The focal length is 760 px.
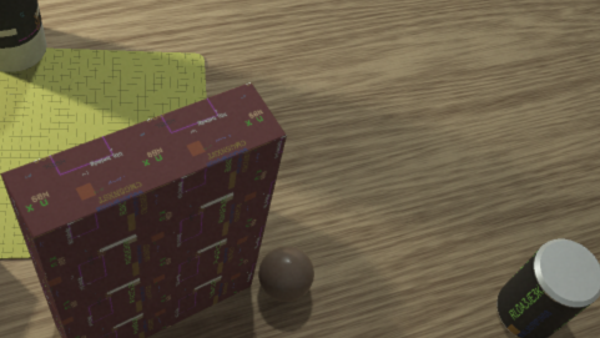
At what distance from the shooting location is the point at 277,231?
83.3 cm

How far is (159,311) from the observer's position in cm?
70.8

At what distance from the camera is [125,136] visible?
53.7cm

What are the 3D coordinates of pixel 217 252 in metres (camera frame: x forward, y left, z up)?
(0.669, 0.071, -0.073)

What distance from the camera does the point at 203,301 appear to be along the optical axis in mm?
752

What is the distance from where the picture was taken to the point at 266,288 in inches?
29.94

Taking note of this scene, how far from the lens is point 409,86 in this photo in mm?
969

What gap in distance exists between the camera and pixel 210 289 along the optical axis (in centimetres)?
73.6

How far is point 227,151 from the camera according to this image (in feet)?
1.780

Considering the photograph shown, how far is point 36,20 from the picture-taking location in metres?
0.858
